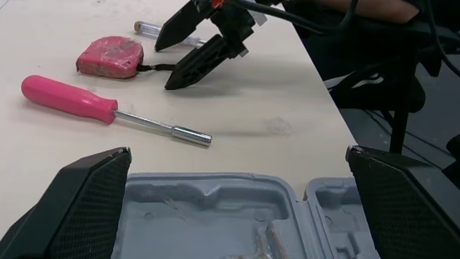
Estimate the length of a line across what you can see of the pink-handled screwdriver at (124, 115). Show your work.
Actual size ≈ 17.3 cm
Endpoints: (21, 84), (211, 142)
Apparent size = √((211 - 21)² + (142 - 84)²) = 199 px
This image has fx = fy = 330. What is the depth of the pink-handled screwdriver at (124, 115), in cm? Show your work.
Depth = focal length × actual size / apparent size = 330 × 17.3 / 199 = 28.7 cm
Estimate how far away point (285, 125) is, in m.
0.304
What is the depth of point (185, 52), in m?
0.385
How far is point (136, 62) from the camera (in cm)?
33.8
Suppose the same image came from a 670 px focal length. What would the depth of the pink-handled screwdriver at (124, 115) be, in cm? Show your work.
Depth = focal length × actual size / apparent size = 670 × 17.3 / 199 = 58.2 cm
